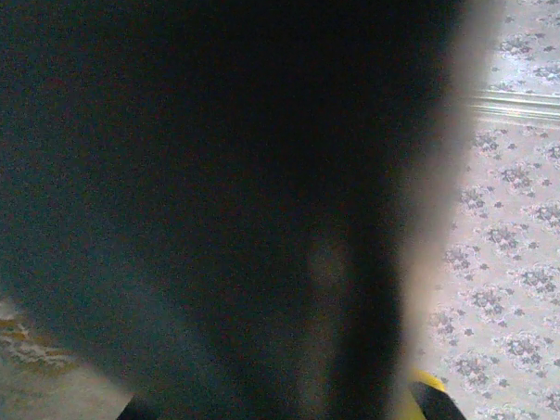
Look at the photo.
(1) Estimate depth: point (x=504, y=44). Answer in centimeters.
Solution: 53.7 centimeters.
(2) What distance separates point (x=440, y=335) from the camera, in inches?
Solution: 24.6 inches.
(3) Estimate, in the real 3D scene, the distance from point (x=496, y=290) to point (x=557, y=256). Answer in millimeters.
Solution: 112 millimeters.
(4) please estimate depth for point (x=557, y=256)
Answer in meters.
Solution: 0.594 meters.
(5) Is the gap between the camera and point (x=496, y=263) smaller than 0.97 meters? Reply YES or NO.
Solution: YES.
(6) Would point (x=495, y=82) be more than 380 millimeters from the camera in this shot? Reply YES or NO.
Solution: YES.
